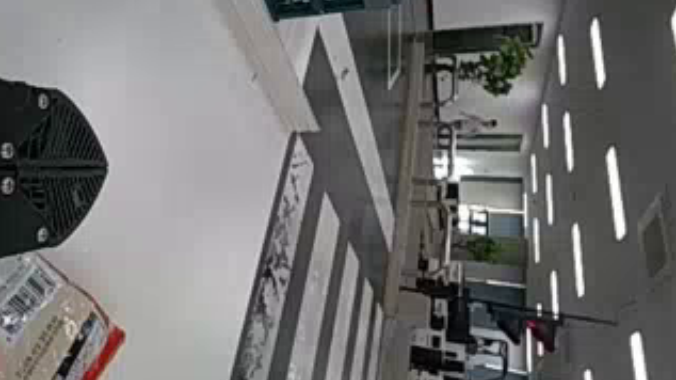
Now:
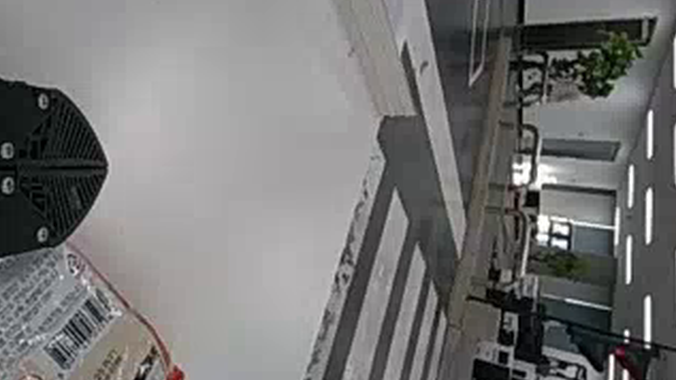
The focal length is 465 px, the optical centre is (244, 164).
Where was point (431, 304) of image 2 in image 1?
[367, 298]
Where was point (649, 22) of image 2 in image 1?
[537, 26]
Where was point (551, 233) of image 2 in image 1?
[471, 221]
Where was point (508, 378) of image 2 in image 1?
[442, 360]
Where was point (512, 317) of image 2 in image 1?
[442, 302]
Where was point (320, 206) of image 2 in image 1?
[233, 220]
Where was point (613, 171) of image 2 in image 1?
[519, 161]
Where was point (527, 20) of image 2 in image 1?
[436, 26]
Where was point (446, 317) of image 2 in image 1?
[382, 309]
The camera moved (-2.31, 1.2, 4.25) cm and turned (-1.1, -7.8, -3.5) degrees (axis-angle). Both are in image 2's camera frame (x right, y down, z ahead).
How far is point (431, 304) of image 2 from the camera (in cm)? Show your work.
In image 1: (367, 298)
Lens distortion: small
With the camera's turn undone = (367, 298) rotated by (1.1, 7.8, 3.5) degrees = (428, 304)
Shift in x = 428 - 431 = -3 px, too small to triangulate
Estimated depth ~ 477.7 cm
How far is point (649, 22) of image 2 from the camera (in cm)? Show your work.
In image 1: (537, 26)
Lens distortion: small
With the camera's turn undone = (537, 26) rotated by (1.1, 7.8, 3.5) degrees = (646, 23)
Shift in x = 646 - 649 = -3 px, too small to triangulate
Estimated depth ~ 813.7 cm
